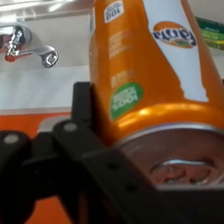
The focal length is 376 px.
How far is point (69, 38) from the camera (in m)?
0.69
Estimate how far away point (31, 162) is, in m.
0.11
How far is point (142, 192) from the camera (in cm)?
8.4
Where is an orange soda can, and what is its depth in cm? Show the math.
Position in the image: (166, 60)
Edges: (96, 116), (215, 66)
Span in the image = sqrt((215 - 96)^2 + (116 - 66)^2) = 129 px
Real span: about 5.2 cm
Depth = focal length * real span / span in the image = 376 * 5.2 / 129 = 15.2 cm
